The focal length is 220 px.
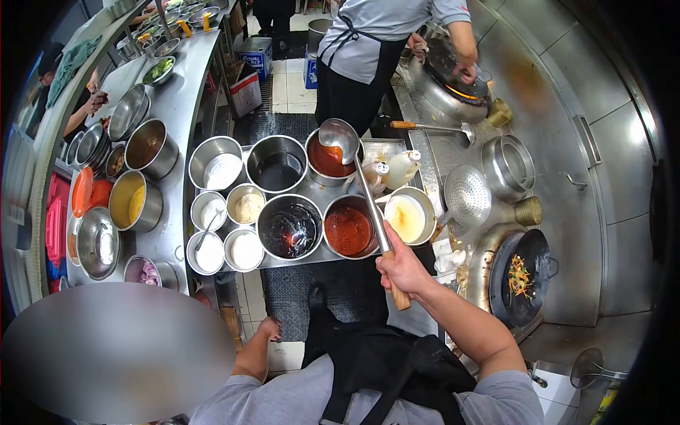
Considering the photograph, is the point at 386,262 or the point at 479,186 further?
the point at 479,186

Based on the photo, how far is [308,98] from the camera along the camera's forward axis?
1675 mm

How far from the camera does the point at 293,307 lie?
4.390 ft

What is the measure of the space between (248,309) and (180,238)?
0.970m

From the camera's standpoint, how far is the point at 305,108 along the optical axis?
1617mm

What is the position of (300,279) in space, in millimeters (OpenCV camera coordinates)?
(-231, 420, 1375)

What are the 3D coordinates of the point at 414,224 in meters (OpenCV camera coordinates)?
(0.255, 0.031, 0.672)

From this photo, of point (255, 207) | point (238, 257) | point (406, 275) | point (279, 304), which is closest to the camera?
point (406, 275)

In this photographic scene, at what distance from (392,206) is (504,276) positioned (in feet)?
2.003

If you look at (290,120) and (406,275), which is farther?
(290,120)

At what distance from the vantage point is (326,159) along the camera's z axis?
0.638m

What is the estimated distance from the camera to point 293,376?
9.72 inches

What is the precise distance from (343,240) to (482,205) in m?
0.633

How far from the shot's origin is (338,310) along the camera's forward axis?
1350 millimetres

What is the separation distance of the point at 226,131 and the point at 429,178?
1.283 meters

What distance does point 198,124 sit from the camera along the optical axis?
90.0cm

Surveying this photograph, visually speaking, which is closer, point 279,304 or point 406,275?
point 406,275

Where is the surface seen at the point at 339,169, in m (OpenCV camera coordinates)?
(0.014, -0.138, 0.647)

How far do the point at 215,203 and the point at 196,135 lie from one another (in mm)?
558

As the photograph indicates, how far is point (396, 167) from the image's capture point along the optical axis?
0.582 meters

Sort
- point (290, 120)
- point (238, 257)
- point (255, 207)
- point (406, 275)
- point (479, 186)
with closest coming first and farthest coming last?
point (406, 275) → point (238, 257) → point (255, 207) → point (479, 186) → point (290, 120)

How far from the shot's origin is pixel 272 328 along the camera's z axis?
596mm

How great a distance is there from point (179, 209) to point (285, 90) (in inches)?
61.30
